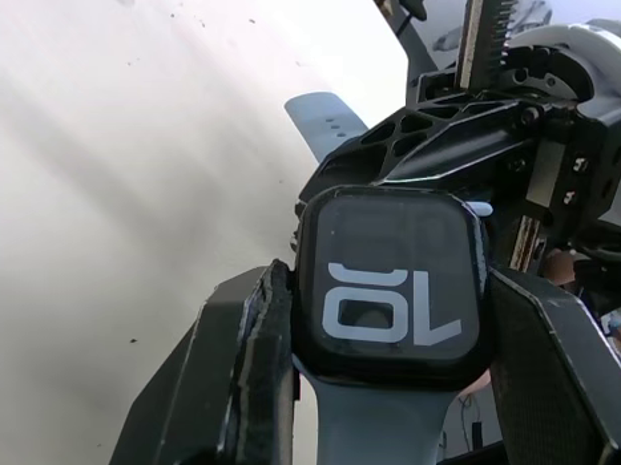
**Is point [337, 404] more distant from the camera than 4 cm?**
yep

**Not the pixel distance, the real one: how far is point [180, 153] from point [396, 133]? Use centimeters. Roughly is fine.**
12 cm

**Is distance camera to point [396, 133] smaller than 30 cm?**
yep

**Which has more distance from the camera: point [234, 205] or point [342, 172]?**
point [234, 205]

**Tell me if point [180, 153] is farther away than point [527, 169].**
yep

**So how far away from us is point [181, 28] in this picture? Use centimeters. Roughly is fine.**
27 cm

**Compute the norm of the vector from point [234, 205] to point [181, 28]. Use centimeters. Roughly is fine.**
10 cm

